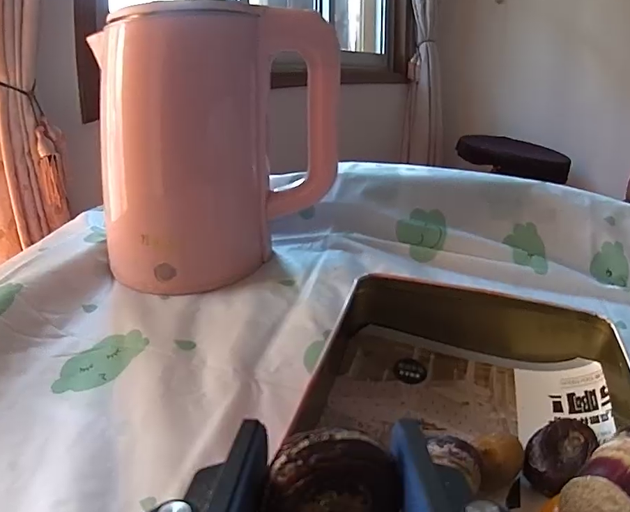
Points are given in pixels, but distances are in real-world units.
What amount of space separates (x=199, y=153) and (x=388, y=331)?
0.575 ft

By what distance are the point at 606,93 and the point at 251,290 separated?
2.489 meters

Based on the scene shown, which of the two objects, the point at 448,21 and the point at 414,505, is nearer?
the point at 414,505

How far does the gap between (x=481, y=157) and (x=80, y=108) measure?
1711mm

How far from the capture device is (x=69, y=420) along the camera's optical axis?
0.621 ft

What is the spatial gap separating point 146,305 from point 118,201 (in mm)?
81

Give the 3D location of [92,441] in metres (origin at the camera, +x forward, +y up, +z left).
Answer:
(0.178, -0.088, 0.113)

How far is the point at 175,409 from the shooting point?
20.0 cm

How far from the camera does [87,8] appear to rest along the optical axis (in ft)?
2.555

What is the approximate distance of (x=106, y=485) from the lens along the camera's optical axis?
0.155 metres

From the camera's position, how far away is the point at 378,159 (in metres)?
2.144

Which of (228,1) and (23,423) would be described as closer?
(23,423)

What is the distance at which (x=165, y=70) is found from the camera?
25.6cm

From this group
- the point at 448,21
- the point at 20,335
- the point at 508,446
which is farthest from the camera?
the point at 448,21

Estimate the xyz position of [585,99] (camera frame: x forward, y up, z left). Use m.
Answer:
(1.955, 0.956, -1.496)

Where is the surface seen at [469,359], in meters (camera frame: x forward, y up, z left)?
(0.231, -0.059, -0.090)

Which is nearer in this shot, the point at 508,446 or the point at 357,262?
the point at 508,446

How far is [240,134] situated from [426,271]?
178 mm

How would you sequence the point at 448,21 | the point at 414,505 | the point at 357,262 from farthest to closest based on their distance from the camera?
the point at 448,21 > the point at 357,262 > the point at 414,505

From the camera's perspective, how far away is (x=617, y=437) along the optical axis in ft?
0.316

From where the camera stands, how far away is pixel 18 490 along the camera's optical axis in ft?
0.475

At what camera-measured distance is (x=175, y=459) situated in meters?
0.171

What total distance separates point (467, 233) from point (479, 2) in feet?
7.912
